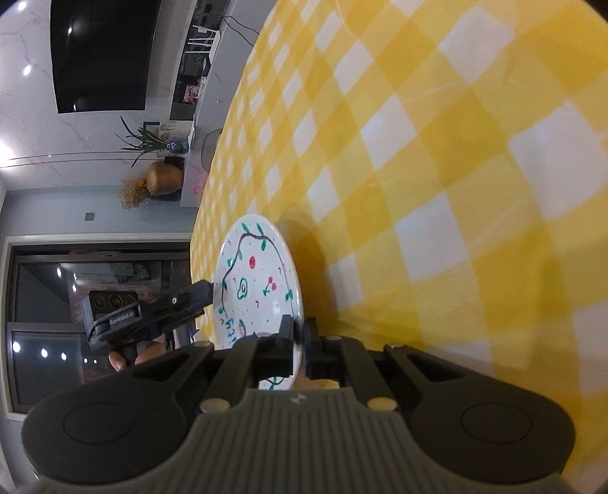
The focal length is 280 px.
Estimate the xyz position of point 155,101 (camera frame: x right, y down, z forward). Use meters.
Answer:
(-1.044, -1.122, 1.653)

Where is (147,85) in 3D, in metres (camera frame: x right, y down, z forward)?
(-1.049, -1.173, 1.491)

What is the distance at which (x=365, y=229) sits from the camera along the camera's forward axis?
14.5 cm

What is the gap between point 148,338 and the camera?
279mm

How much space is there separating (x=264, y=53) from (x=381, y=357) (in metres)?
0.345

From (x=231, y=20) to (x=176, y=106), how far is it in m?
0.931

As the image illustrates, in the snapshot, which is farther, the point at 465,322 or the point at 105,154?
the point at 105,154

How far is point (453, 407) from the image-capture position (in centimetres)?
5.1

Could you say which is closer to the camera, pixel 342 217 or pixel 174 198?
pixel 342 217

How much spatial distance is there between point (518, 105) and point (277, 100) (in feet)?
0.730

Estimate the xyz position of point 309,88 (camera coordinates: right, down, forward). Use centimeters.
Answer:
(0.7, -12.8, 19.1)

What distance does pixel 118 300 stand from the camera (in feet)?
1.012

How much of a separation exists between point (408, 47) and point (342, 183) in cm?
8.7

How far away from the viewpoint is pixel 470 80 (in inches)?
3.19

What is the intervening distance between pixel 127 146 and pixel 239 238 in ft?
7.856

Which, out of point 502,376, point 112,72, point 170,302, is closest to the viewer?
point 502,376

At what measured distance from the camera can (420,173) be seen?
0.111 m

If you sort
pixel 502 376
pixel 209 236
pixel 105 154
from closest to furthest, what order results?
1. pixel 502 376
2. pixel 209 236
3. pixel 105 154

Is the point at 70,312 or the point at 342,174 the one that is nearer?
the point at 342,174

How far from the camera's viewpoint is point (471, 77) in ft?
0.264

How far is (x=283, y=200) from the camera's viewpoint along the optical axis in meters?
0.232

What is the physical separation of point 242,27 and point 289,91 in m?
1.400

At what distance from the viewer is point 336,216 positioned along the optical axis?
0.168 meters
